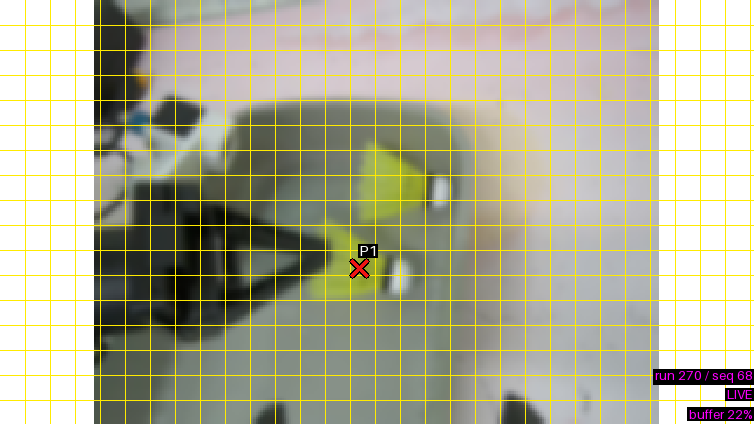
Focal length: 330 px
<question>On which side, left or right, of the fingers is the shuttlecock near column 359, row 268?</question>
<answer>left</answer>
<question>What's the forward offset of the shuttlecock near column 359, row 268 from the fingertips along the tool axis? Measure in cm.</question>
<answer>14.5</answer>
